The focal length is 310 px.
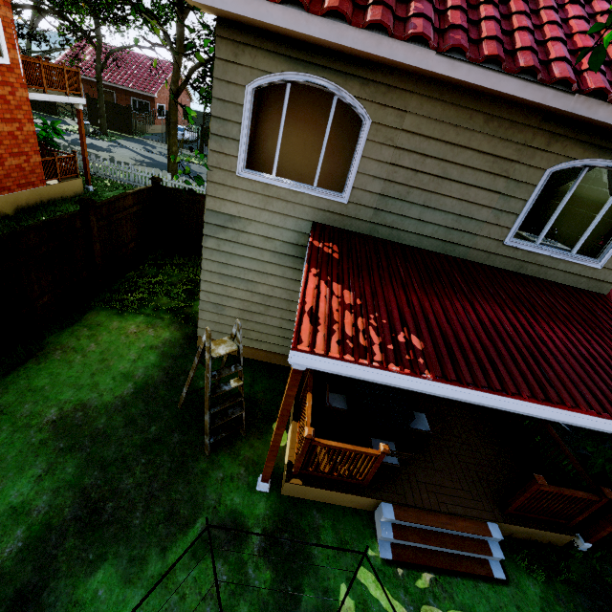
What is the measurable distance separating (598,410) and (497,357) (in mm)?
1105

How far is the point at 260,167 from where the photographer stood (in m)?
8.05

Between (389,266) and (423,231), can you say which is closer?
(389,266)

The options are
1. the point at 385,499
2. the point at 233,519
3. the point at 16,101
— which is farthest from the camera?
the point at 16,101

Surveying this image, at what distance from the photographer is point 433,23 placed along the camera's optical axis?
406cm

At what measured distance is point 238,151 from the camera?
5.14 metres

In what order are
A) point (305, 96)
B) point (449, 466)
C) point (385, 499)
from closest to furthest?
point (385, 499) → point (449, 466) → point (305, 96)

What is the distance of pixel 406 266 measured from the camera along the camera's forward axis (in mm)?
5168

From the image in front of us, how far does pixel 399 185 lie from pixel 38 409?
7.27 metres

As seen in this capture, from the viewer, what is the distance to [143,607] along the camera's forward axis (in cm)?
357

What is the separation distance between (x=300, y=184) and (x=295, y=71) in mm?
1584

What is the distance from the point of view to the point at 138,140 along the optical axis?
2894 centimetres

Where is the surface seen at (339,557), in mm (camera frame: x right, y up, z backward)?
(492, -3640, -4438)

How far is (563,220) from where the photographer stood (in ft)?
24.2

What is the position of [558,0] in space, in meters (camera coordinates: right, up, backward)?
(4.10, 4.95, -4.96)

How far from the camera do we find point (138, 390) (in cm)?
599

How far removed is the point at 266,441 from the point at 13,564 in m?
3.47

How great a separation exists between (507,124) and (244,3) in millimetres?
4125

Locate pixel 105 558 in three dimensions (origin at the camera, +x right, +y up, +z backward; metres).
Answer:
(-2.52, -3.18, -3.85)

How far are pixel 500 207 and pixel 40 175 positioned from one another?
1493 centimetres

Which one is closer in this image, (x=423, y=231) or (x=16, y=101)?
(x=423, y=231)

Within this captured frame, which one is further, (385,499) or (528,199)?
(528,199)

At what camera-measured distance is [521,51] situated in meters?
4.11
